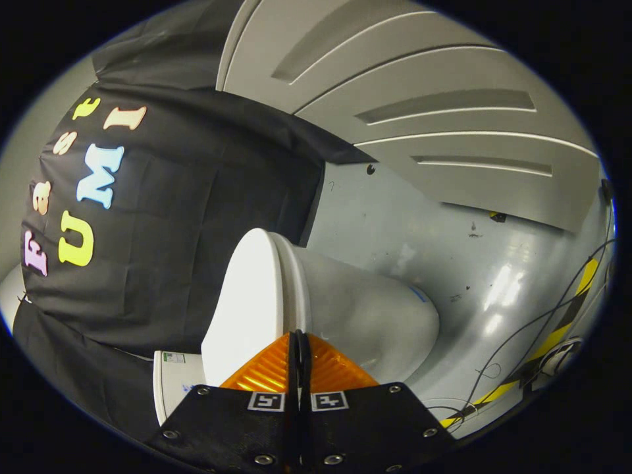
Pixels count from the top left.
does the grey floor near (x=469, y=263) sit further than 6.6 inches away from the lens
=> yes
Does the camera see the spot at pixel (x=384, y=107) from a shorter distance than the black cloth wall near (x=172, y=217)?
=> yes
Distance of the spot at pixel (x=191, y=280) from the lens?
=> about 0.929 meters
